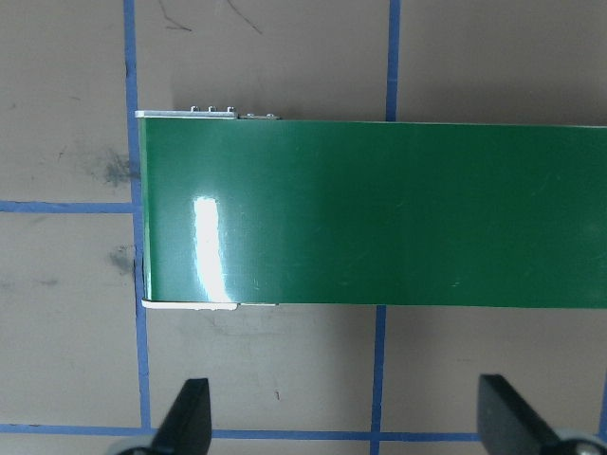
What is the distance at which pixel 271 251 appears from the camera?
364 mm

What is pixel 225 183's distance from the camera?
1.169ft

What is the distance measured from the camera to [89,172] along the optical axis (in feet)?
1.385

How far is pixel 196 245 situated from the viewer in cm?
36.3

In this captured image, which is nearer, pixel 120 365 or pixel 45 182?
pixel 45 182

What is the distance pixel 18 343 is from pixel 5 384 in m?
0.049

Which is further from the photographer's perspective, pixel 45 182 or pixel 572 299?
pixel 45 182

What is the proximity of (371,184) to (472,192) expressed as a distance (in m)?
0.083

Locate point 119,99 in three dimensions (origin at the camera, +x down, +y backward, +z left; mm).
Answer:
(-120, -412, 177)

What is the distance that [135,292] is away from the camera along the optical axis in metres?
0.439

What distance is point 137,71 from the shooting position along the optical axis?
16.10 inches

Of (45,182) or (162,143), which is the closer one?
(162,143)

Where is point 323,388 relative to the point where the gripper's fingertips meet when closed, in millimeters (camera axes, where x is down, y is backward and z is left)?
(109, -294, -5)

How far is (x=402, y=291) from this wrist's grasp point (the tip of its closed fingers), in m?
0.217

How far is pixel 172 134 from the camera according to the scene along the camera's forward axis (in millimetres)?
350

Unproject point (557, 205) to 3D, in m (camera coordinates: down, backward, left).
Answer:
(-0.018, -0.358, -0.204)

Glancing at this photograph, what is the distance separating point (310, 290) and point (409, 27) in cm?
25.6

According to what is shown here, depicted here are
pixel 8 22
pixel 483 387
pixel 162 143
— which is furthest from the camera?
pixel 8 22

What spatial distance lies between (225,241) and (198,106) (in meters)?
0.140

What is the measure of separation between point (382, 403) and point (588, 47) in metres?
0.399

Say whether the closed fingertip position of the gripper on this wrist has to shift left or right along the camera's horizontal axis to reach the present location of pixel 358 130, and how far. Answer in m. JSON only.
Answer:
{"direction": "right", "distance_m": 0.028}

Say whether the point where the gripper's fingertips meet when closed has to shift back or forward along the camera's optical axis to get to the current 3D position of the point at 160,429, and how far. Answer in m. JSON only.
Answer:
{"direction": "back", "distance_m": 0.046}

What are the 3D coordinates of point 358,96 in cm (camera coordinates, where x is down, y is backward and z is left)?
(-12.3, -41.2, -4.8)

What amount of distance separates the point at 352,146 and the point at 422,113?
4.10 inches

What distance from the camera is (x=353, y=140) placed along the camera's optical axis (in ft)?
1.156

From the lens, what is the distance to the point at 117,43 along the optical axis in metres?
0.405

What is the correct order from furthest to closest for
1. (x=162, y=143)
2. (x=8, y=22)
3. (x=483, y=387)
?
1. (x=8, y=22)
2. (x=162, y=143)
3. (x=483, y=387)
